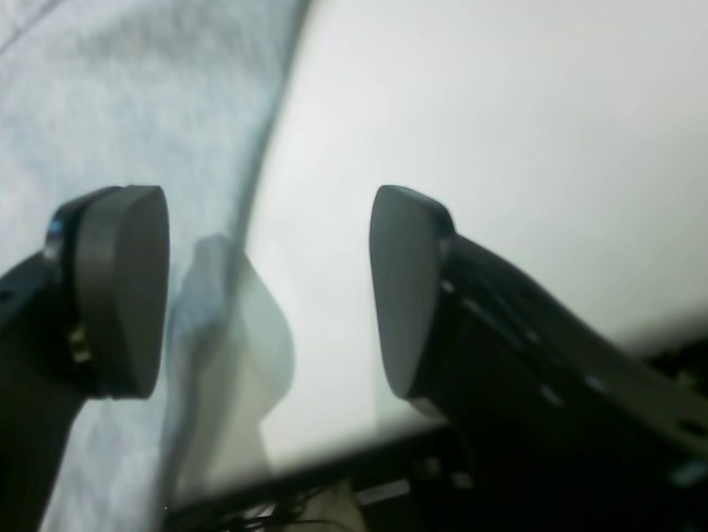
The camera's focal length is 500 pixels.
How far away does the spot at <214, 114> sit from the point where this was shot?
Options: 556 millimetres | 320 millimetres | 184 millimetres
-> 184 millimetres
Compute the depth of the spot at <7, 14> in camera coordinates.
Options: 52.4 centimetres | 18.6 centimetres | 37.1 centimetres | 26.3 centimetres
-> 18.6 centimetres
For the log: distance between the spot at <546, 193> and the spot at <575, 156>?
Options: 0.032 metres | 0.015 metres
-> 0.015 metres
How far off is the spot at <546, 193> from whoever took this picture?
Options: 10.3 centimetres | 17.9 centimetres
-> 17.9 centimetres
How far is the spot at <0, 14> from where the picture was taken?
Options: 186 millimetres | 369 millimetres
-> 186 millimetres
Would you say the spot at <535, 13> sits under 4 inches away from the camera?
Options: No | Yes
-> No
